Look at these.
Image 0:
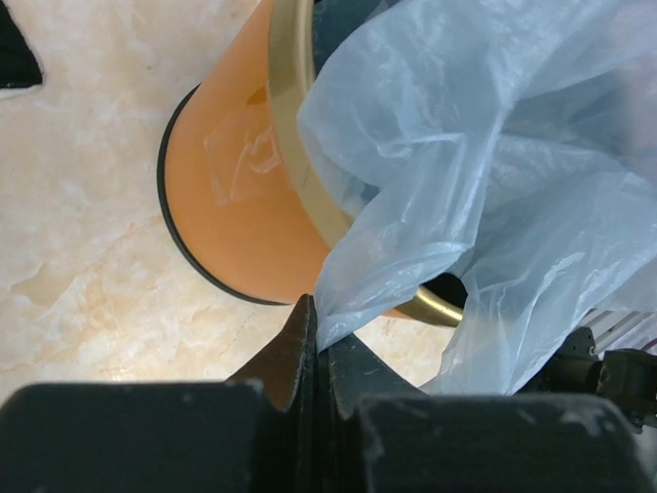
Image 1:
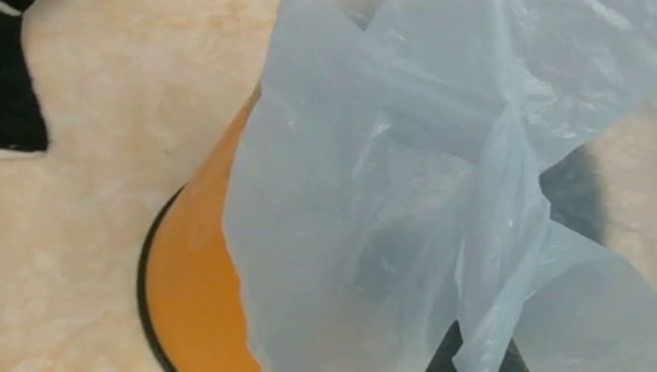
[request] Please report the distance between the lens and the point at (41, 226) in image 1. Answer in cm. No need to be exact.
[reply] 54 cm.
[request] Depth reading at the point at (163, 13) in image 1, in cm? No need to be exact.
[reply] 65 cm.
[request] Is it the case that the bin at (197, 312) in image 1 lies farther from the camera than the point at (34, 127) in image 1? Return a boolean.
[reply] False
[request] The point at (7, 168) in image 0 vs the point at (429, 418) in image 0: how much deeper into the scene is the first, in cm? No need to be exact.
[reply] 29 cm.
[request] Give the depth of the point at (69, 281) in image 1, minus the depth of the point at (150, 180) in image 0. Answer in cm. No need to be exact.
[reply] 16 cm.
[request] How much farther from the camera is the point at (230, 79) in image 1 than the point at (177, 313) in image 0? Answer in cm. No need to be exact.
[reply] 27 cm.
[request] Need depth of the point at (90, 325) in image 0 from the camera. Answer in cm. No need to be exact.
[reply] 35 cm.
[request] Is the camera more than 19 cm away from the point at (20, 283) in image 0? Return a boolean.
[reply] True
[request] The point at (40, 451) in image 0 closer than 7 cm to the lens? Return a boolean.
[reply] True
